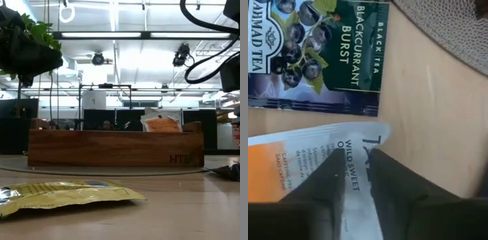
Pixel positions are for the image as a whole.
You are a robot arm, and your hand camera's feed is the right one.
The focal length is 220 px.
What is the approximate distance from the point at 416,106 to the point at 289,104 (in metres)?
0.06

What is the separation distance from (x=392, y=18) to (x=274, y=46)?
0.06 metres

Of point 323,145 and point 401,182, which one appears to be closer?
point 401,182

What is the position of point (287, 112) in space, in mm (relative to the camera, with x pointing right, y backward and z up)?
(-40, -104, 4)

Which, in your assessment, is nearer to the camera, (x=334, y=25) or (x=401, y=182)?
(x=401, y=182)

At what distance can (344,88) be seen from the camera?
0.336 ft

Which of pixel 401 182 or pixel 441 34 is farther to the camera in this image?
pixel 441 34

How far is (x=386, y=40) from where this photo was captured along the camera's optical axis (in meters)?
0.10

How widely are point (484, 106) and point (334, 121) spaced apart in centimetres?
7.3

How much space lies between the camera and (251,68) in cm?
9.3

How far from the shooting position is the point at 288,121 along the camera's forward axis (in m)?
0.10

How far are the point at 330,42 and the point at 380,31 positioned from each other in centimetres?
2.4

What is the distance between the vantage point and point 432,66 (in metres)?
0.11

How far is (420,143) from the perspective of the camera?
0.371ft

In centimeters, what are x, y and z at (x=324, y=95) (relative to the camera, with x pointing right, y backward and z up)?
(-2.1, -10.2, 1.2)

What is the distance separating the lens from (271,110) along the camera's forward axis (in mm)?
103

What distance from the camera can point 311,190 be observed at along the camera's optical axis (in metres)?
0.06
